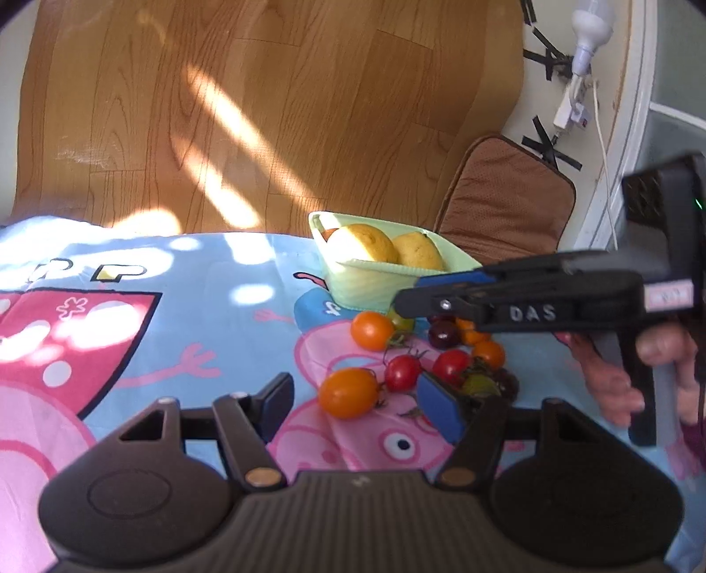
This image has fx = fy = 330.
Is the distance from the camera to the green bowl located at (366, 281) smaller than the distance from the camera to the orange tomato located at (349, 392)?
no

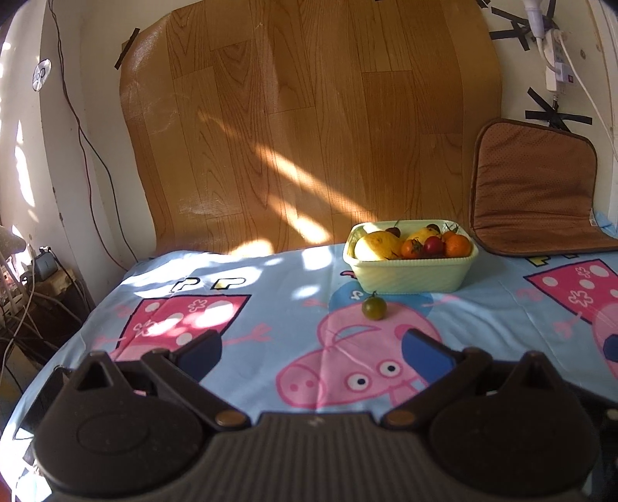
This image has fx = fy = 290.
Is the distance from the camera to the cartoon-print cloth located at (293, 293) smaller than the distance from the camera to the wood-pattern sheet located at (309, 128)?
yes

